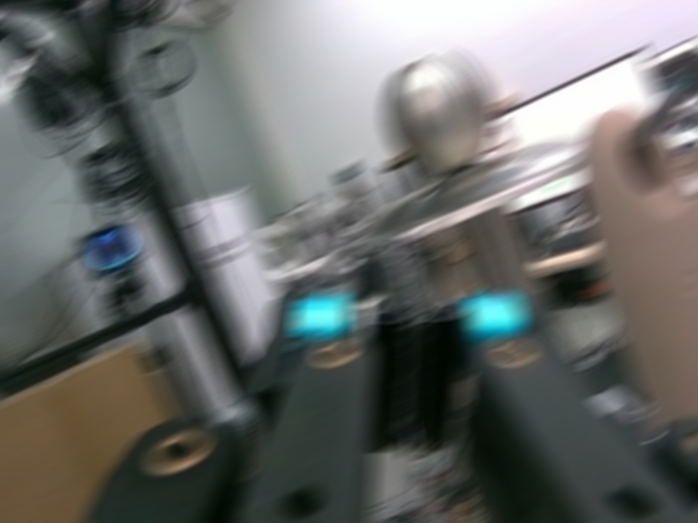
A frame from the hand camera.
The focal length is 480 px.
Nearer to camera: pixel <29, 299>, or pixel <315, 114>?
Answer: pixel <29, 299>
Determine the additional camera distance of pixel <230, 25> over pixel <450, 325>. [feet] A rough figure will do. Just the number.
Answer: 12
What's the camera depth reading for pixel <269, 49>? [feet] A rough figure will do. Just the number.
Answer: 12
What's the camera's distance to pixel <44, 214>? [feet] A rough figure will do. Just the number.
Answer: 9
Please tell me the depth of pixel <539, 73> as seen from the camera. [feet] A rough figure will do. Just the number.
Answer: 9
